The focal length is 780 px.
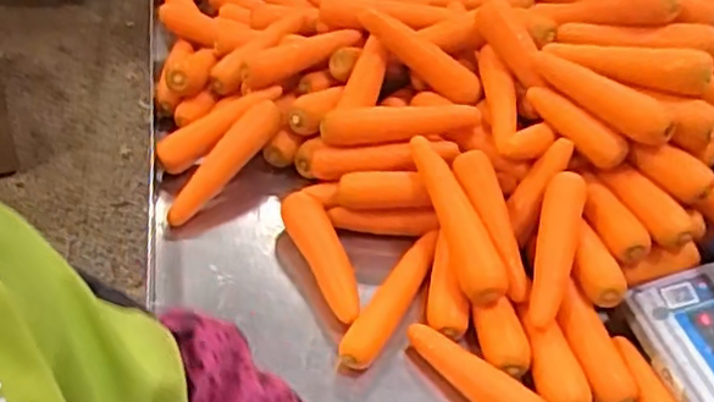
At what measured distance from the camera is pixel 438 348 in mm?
742

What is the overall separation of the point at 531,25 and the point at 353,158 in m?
0.286

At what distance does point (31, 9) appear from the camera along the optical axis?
2.510 metres

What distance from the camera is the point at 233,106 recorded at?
3.056ft

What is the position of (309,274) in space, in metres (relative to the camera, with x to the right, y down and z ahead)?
(-0.049, 0.076, 0.808)

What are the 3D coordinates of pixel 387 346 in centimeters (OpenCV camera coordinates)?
(2.9, 14.2, 76.7)

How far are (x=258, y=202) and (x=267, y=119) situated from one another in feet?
0.327

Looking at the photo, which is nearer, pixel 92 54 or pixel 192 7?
pixel 192 7

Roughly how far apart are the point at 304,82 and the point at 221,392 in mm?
596

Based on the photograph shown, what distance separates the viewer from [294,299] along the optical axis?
79.3 centimetres

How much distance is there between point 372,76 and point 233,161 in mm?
193

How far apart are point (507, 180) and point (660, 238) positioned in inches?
6.49

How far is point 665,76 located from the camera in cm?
82.1

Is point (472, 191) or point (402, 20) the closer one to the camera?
point (472, 191)

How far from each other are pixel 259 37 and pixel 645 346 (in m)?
0.566

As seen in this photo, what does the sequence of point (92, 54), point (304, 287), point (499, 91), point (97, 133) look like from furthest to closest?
point (92, 54) > point (97, 133) > point (499, 91) > point (304, 287)

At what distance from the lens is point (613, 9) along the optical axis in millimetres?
906

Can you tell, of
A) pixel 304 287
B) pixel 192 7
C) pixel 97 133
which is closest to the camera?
pixel 304 287

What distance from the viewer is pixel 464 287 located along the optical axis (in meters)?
0.770

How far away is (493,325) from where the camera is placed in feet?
2.489

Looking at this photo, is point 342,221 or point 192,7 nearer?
point 342,221

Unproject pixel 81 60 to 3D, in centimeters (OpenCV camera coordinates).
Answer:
(-85.8, -43.8, 239.1)

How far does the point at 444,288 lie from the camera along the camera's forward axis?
78.6 cm
